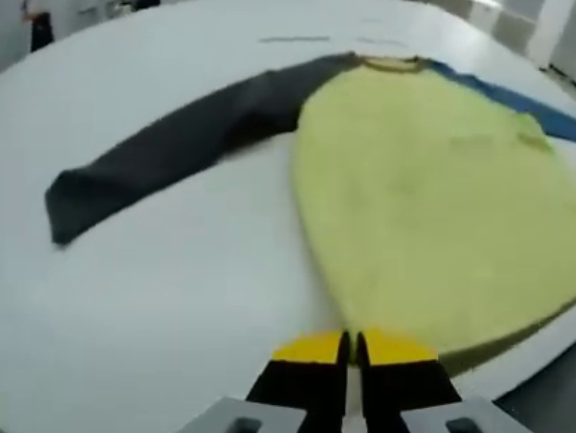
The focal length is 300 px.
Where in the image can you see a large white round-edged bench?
(100, 297)

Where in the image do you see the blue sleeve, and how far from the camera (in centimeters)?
(546,116), 33.3 centimeters

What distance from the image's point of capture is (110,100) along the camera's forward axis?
1.247 feet

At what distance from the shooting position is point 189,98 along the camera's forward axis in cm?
35.5

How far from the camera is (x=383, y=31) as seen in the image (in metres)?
0.537

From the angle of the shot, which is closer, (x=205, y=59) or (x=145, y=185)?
(x=145, y=185)

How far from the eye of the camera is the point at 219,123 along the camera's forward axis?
0.984 ft

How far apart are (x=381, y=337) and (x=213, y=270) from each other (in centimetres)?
13.3

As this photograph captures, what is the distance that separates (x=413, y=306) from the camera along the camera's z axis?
0.165m

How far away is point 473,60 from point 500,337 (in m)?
0.583

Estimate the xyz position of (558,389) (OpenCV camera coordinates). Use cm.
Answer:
(18.0, 12.8, 11.3)

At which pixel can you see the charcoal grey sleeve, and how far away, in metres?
[173,144], 0.289 metres

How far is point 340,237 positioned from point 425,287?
2.68 inches

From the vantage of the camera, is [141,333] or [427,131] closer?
[141,333]

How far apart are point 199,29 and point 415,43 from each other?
48.9 cm

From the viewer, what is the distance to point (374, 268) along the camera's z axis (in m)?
0.186

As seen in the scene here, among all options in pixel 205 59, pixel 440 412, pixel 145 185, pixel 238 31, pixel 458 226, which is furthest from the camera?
pixel 238 31

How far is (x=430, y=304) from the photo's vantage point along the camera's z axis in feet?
0.540

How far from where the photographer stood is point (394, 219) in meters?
0.210

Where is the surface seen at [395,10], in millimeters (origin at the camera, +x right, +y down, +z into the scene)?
(301, -644, 711)

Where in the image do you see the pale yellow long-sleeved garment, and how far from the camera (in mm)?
[450, 199], 221 mm
